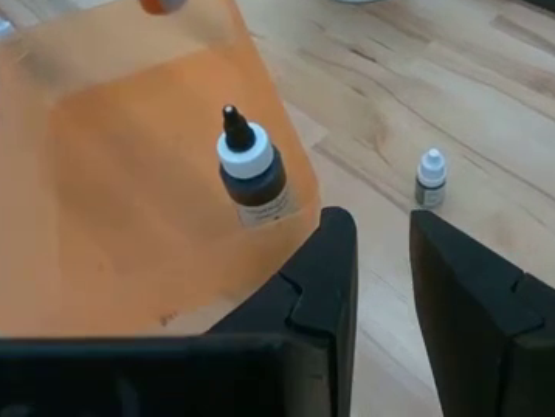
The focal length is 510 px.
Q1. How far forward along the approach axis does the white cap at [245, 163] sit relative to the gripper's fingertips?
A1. 14.1 cm ahead.

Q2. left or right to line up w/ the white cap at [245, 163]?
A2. Pretty sure it's left.

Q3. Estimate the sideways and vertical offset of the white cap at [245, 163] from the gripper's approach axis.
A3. Move 5.7 cm left and 4.4 cm down.

